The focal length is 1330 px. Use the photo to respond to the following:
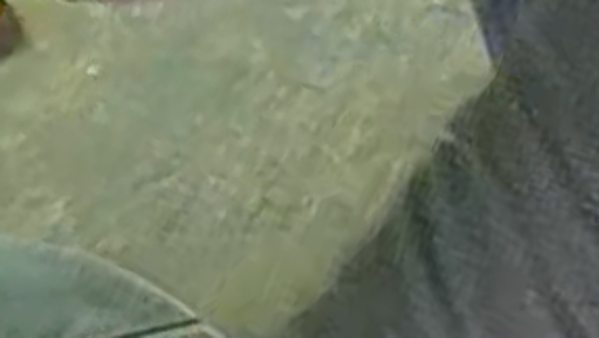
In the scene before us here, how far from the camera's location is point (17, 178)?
1.529 feet

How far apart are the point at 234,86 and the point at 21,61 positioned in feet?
0.258

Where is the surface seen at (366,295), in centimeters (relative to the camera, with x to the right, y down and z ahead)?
(1.2, 2.3, 24.1)

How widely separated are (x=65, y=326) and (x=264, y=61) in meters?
0.130

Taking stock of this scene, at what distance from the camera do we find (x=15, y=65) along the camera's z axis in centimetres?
48.4

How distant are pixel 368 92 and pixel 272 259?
73mm

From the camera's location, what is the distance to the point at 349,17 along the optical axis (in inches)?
19.64

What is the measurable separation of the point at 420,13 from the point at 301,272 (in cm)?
11.1

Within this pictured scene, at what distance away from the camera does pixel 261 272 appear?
0.464m

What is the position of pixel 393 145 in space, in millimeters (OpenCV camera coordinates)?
(34, -9, 485)

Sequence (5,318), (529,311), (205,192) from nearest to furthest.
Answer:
(529,311) < (5,318) < (205,192)

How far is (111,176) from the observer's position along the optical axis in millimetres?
468

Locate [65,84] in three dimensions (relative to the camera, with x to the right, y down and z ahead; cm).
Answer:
(-8.5, -3.1, 48.3)

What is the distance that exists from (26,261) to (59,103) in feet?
0.289

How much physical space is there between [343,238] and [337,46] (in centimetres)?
7.3

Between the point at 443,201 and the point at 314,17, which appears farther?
the point at 314,17

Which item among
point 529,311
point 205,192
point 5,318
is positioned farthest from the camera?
point 205,192

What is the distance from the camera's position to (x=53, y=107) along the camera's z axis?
0.479 m

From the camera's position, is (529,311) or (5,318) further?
(5,318)

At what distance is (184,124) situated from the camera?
0.476 m

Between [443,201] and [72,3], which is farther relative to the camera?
[72,3]

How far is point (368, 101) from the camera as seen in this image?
489 mm

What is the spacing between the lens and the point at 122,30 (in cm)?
48.8
